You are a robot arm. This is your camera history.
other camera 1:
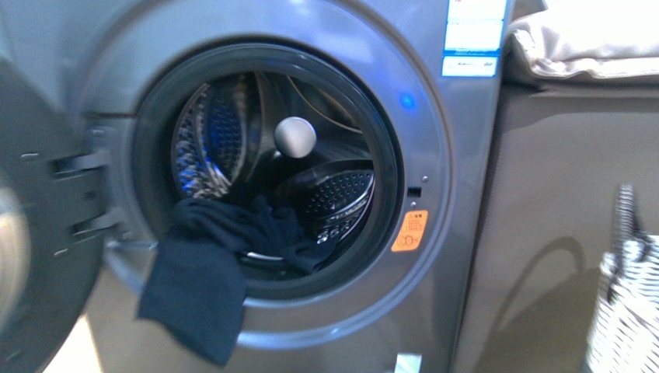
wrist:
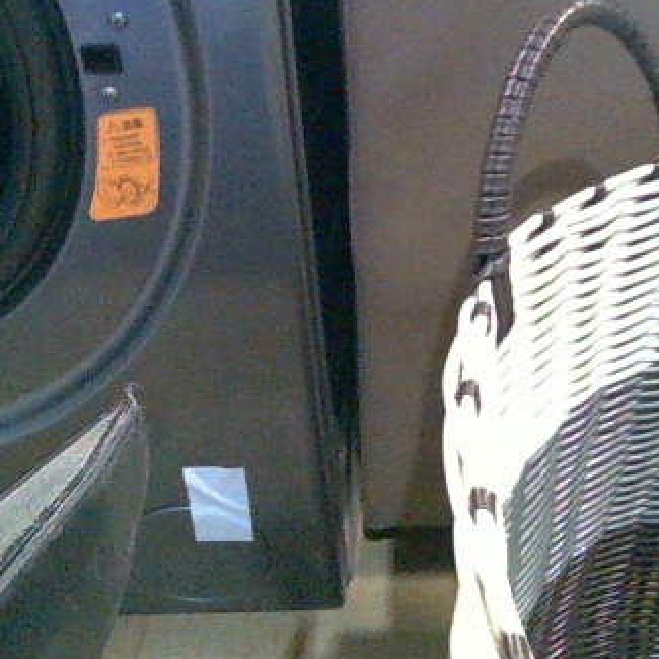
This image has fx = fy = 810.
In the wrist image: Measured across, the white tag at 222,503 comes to 4.2 cm.
